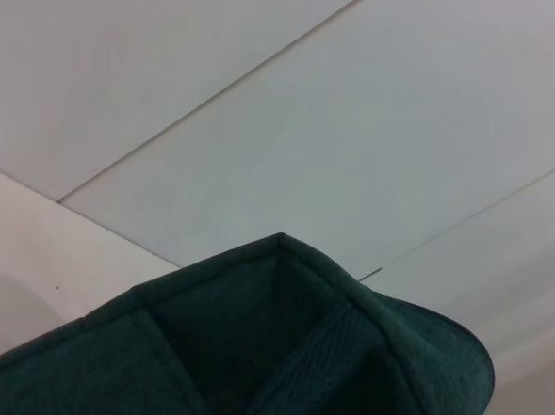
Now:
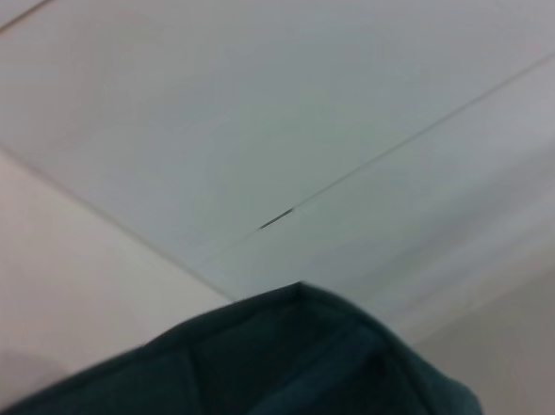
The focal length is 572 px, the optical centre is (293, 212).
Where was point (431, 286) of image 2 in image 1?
[530, 330]
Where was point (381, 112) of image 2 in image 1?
[474, 182]
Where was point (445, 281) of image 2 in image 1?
[546, 325]
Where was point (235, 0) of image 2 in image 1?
[333, 107]
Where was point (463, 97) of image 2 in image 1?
out of view
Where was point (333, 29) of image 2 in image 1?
[425, 120]
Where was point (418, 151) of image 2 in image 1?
[514, 212]
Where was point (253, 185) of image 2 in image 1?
[347, 249]
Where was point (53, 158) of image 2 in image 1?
[174, 238]
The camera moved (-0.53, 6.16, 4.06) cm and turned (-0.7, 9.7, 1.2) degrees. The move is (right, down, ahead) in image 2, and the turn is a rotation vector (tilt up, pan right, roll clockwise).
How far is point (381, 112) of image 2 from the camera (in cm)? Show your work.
Same point in image 1: (474, 182)
Lens distortion: small
Corrected for the turn = (474, 182) rotated by (0.7, -9.7, -1.2) degrees = (371, 174)
Disparity in y = 174 - 112 = 62 px
Pixels from centre = 174 - 212 = -38 px
Depth = (focal length * move down - pixels from centre * move ahead) / disparity = (572 * 6.16 - (-38) * 4.06) / 62 = (3523.52 - (-154.28)) / 62 = 3677.8 / 62 = 59.3 cm
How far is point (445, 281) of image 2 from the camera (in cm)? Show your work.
Same point in image 1: (546, 325)
Lens distortion: small
Corrected for the turn = (546, 325) rotated by (0.7, -9.7, -1.2) degrees = (439, 307)
Disparity in y = 307 - 281 = 26 px
Pixels from centre = 307 - 212 = 95 px
Depth = (focal length * move down - pixels from centre * move ahead) / disparity = (572 * 6.16 - 95 * 4.06) / 26 = (3523.52 - 385.7) / 26 = 3137.82 / 26 = 120.7 cm
